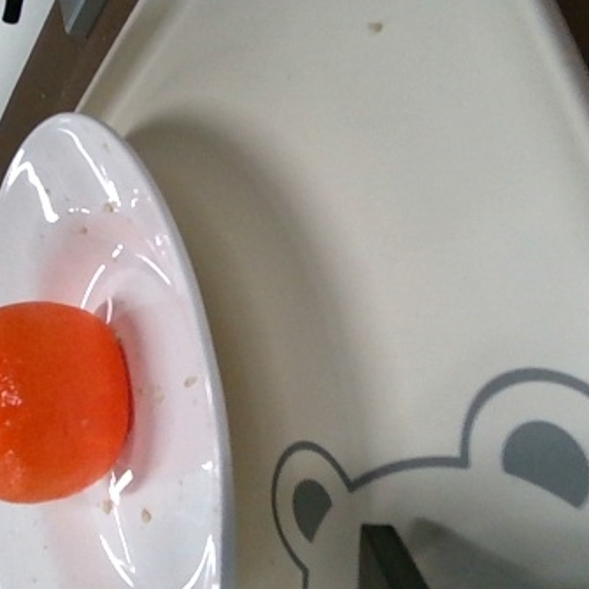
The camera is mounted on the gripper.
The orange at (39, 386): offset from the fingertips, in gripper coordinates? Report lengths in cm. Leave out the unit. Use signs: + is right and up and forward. [-4.6, 2.0, 6.8]
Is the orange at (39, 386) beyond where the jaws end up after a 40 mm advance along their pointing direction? yes
